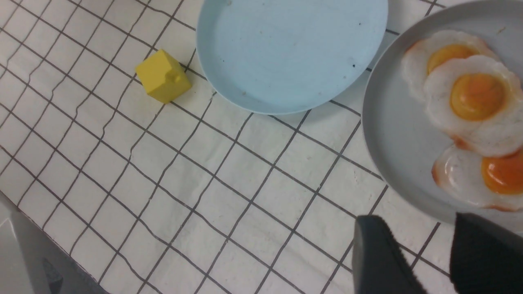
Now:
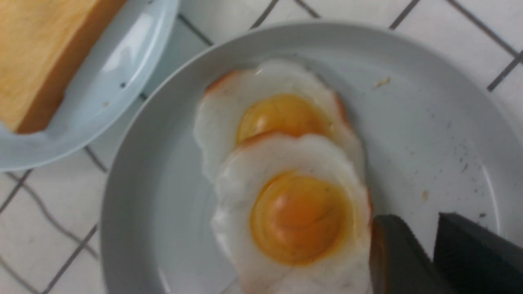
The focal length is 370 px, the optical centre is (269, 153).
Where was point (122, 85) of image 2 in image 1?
[353, 65]
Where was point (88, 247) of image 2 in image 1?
[343, 156]
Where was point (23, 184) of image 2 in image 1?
[297, 131]
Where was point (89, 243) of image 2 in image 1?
[343, 153]
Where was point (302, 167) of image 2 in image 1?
[473, 69]
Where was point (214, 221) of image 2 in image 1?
[428, 108]
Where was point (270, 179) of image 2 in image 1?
[457, 78]
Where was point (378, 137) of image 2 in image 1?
[507, 55]
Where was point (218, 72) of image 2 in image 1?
[411, 41]
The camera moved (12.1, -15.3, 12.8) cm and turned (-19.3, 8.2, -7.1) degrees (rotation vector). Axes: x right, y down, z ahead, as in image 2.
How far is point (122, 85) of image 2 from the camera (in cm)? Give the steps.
Match in image 1: (353, 65)
Lens distortion: small
Without the rotation = (353, 65) rotated by (19.3, -8.2, 7.1) degrees = (326, -70)
Disparity in x = 326 − 122 = 204 px
Pixels from centre = 326 − 269 = 57 px
Depth = (focal length × move right − pixels from centre × move ahead) ÷ disparity = (370 × 12.1 − 57 × 12.8) ÷ 204 = (4477 − 729.6) ÷ 204 = 3747.4 ÷ 204 = 18.4 cm
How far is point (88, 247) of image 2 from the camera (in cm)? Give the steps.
Match in image 1: (343, 156)
Lens distortion: small
Without the rotation = (343, 156) rotated by (19.3, -8.2, 7.1) degrees = (298, 34)
Disparity in y = 34 − 247 = -213 px
Pixels from centre = 34 − 153 = -119 px
Depth = (focal length × move down − pixels from centre × move ahead) ÷ disparity = (370 × (-15.3) − (-119) × 12.8) ÷ (-213) = (-5661 − (-1523.2)) ÷ (-213) = -4137.8 ÷ (-213) = 19.4 cm
